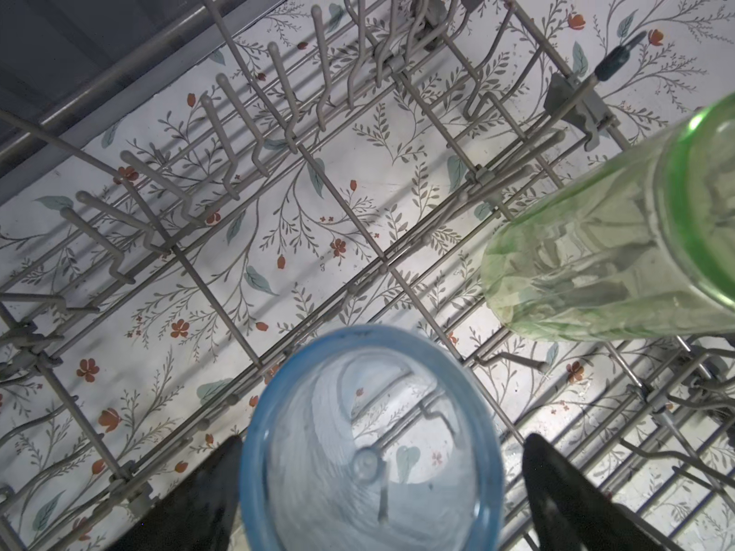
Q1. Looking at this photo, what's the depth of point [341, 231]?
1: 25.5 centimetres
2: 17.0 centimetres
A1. 1: 25.5 centimetres

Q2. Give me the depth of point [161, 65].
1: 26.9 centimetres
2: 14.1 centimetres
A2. 1: 26.9 centimetres

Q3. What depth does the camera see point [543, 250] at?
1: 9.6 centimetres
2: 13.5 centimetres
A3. 2: 13.5 centimetres

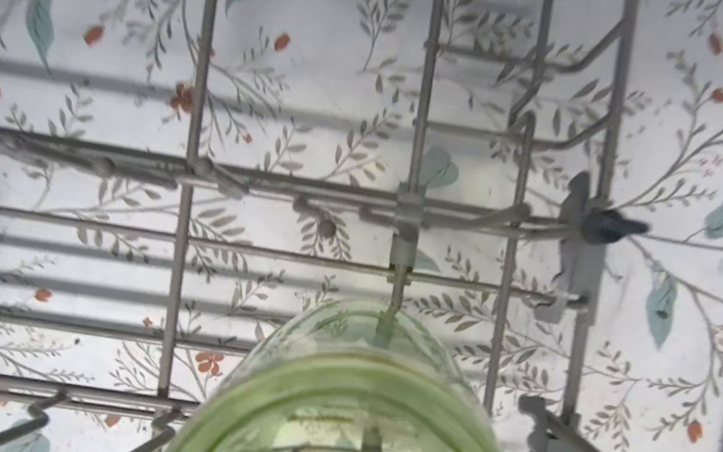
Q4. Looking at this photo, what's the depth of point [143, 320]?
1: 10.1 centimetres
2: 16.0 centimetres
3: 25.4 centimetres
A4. 3: 25.4 centimetres

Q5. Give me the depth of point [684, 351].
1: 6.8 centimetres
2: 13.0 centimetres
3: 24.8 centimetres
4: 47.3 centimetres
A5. 3: 24.8 centimetres

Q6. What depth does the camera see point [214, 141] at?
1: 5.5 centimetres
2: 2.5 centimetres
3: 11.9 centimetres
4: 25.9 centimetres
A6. 4: 25.9 centimetres

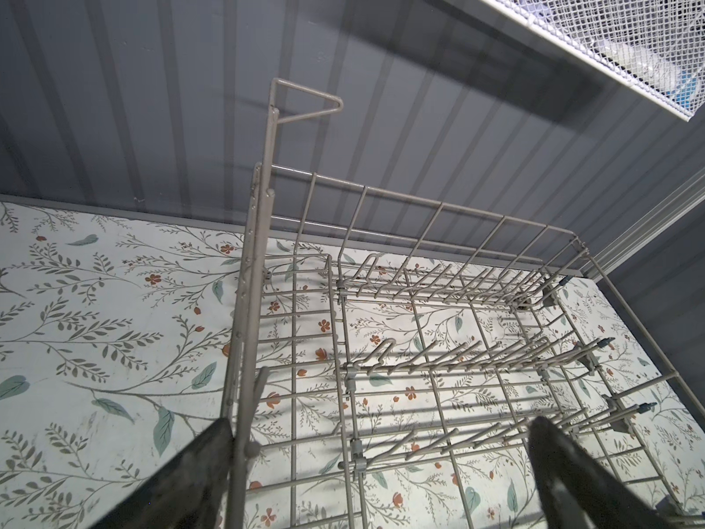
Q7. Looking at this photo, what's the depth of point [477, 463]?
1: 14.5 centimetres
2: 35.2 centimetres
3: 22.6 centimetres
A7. 2: 35.2 centimetres

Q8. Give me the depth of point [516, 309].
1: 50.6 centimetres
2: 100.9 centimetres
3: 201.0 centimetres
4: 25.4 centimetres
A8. 1: 50.6 centimetres

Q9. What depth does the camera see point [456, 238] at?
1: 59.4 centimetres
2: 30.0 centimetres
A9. 1: 59.4 centimetres

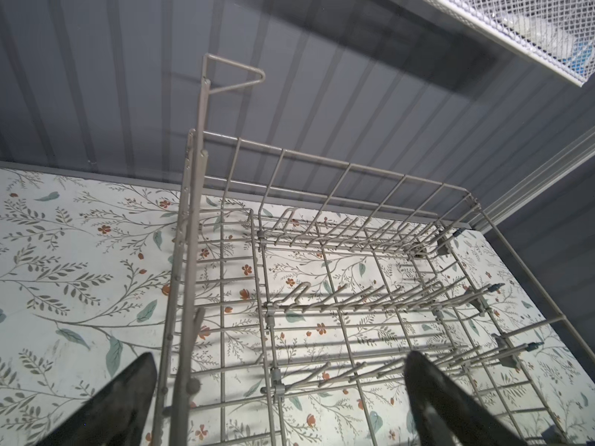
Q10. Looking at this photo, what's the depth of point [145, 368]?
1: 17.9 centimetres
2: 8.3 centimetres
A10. 2: 8.3 centimetres

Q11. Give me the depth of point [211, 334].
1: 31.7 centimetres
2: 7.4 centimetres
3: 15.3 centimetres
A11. 1: 31.7 centimetres

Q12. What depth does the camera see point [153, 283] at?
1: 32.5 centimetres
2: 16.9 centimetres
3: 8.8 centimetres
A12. 1: 32.5 centimetres

